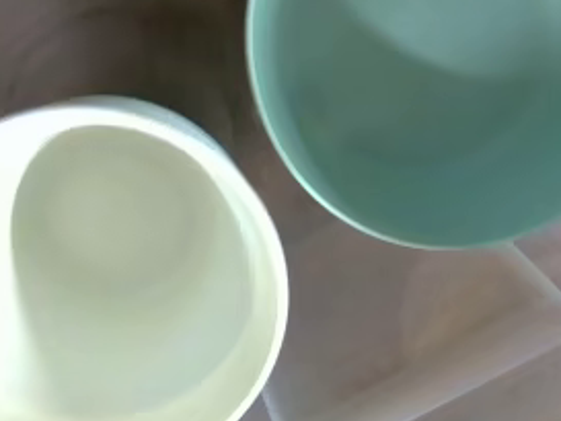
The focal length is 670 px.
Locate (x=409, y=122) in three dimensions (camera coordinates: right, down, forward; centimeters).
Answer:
(4.9, -3.3, 25.9)

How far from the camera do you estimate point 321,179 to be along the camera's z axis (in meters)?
0.205

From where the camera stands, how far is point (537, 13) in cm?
25.0

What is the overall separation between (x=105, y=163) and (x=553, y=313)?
19.7 cm

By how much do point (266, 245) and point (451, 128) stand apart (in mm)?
122

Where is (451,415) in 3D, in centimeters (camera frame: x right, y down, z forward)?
(7.7, 9.3, 29.5)

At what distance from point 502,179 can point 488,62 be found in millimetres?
54

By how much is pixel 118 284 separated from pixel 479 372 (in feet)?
0.527

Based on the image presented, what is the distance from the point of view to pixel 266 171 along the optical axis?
0.258 metres

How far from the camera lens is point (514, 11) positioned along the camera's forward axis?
251 millimetres

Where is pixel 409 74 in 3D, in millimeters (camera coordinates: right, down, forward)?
(48, -50, 254)

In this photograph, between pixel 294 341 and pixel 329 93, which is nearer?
pixel 329 93

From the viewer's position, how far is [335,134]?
255 mm

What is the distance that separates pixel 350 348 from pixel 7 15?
18.4 centimetres

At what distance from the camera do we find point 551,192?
207 millimetres

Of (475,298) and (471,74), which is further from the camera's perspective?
(475,298)

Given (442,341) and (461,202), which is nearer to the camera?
(461,202)

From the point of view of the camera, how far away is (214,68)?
248mm

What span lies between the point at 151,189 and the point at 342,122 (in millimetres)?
76

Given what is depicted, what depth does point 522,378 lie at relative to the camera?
0.966 feet

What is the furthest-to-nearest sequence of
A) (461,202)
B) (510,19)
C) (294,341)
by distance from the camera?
(294,341) > (510,19) > (461,202)

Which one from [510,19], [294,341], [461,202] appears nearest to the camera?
[461,202]

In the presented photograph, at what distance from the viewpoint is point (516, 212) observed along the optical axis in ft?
0.679
